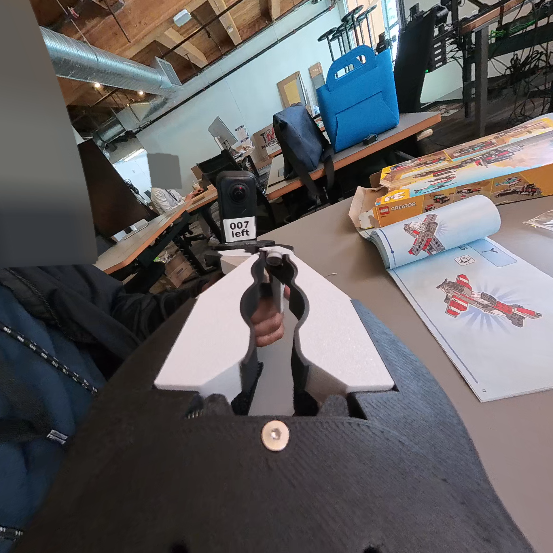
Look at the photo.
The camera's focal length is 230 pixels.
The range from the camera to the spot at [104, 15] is 332 cm.
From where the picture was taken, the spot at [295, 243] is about 54 cm away.
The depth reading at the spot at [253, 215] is 29 cm.
